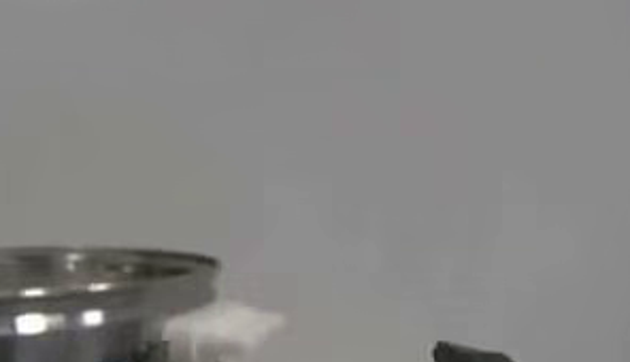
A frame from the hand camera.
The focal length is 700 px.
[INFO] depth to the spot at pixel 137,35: 69 cm.
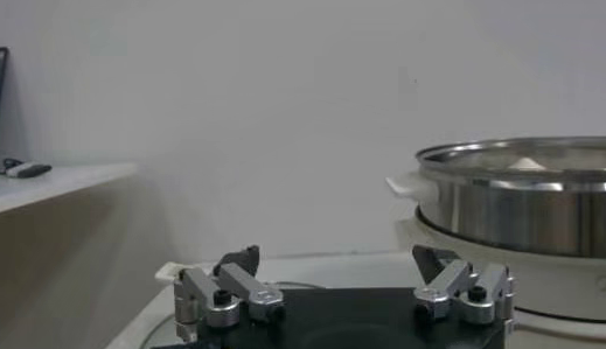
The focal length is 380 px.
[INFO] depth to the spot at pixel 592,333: 30 cm.
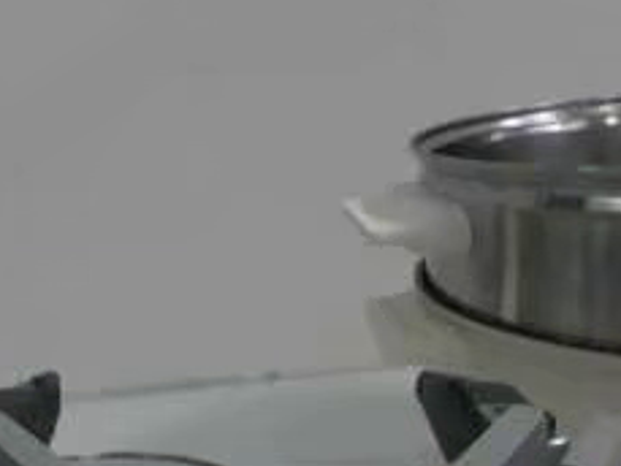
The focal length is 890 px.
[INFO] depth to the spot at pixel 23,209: 70 cm.
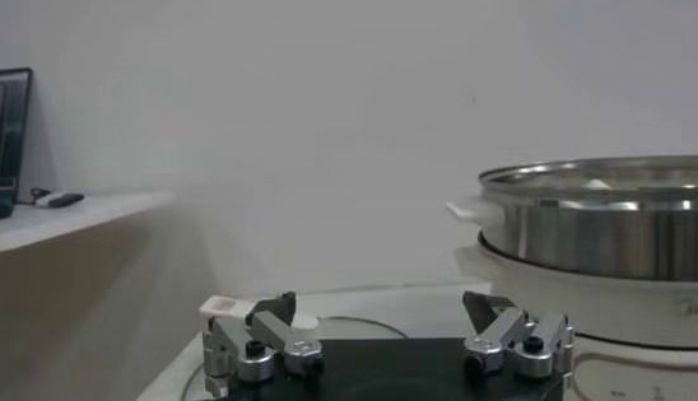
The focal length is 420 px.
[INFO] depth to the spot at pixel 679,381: 31 cm.
